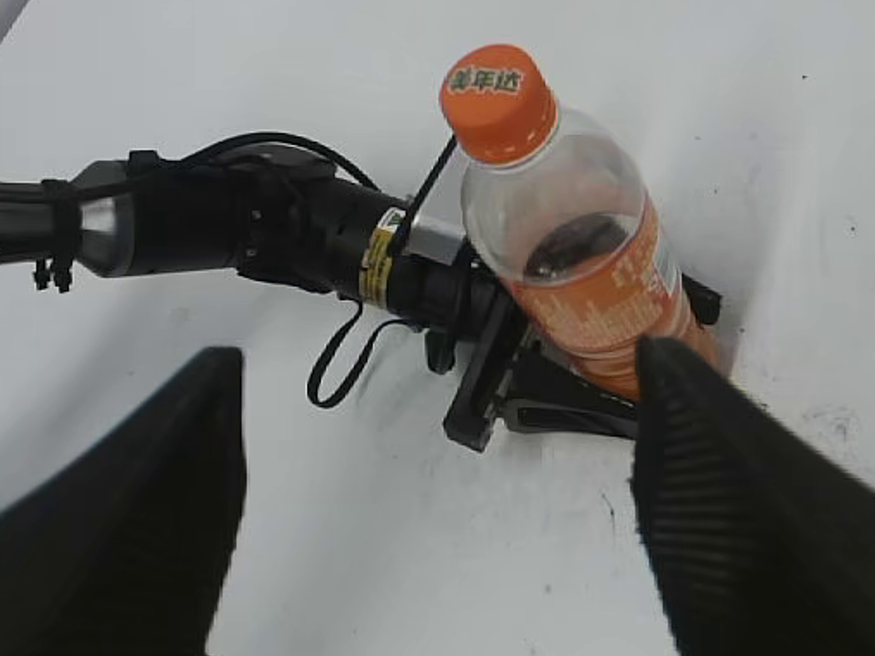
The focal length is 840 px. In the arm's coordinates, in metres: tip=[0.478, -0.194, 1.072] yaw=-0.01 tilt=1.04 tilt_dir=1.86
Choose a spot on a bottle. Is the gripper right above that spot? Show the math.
Bottle: pixel (582, 268)
Going straight down, the gripper lands at: (747, 625)
Gap right in the picture ≈ -0.005 m
Gap up in the picture ≈ 0.078 m
Picture right, in the arm's axes = (cos(yaw), sin(yaw)) = (cos(-0.01), sin(-0.01)) = (1.000, -0.010)
Picture up, in the arm's axes = (-sin(yaw), cos(yaw)) = (0.010, 1.000)
Move = gap right · picture right + gap up · picture up = -0.005 · (1.000, -0.010) + 0.078 · (0.010, 1.000) = (-0.004, 0.078) m
New position = tip + move = (0.478, -0.194) + (-0.004, 0.078) = (0.474, -0.116) m
Distance to move = √((-0.004)² + 0.078²) = 0.078 m
Lined up (within 0.02 m)? 0.078 ≥ 0.02, so no
